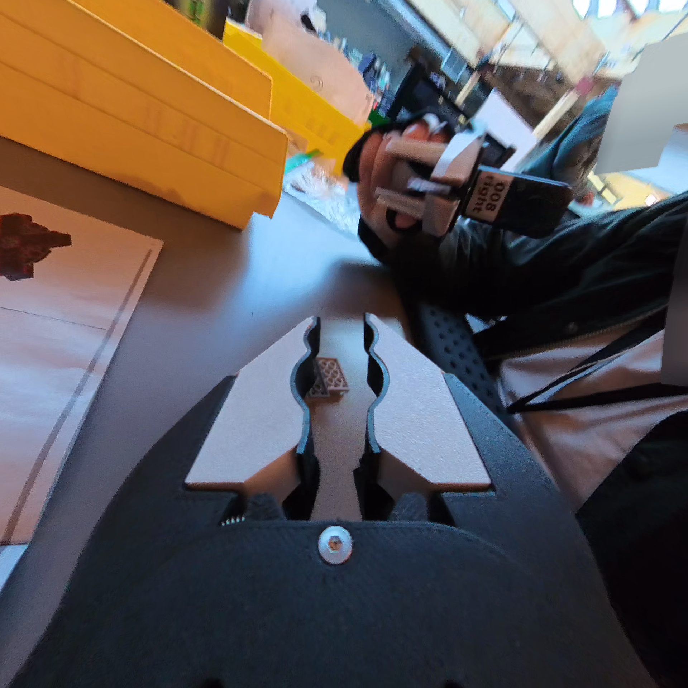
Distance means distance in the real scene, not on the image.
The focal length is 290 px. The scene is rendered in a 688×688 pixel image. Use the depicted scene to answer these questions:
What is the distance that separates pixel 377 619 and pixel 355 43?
21.641ft

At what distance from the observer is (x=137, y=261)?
20.1 centimetres

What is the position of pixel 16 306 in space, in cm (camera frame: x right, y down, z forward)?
(-16.4, -1.9, 14.4)

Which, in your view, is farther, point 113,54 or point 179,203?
point 179,203

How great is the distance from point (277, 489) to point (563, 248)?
0.445 metres

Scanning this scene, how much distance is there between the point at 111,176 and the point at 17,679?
1.006 feet

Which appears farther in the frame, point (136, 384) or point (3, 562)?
point (136, 384)

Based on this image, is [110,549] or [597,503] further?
[597,503]

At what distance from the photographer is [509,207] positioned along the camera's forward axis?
0.263 m

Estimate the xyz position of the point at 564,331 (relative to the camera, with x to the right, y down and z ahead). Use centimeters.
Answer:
(27.0, -1.5, 35.3)

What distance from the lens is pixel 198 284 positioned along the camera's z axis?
21.9 cm

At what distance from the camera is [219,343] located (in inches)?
7.71

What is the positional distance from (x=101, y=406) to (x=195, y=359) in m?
0.051

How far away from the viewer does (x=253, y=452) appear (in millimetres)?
71

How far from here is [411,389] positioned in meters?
0.089

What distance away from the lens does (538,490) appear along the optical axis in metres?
0.062

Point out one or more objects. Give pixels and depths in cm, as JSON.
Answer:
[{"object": "small studded plate", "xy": [328, 379], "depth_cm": 22.7}, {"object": "grey table", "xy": [208, 297], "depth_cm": 21.6}]

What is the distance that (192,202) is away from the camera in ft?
0.872
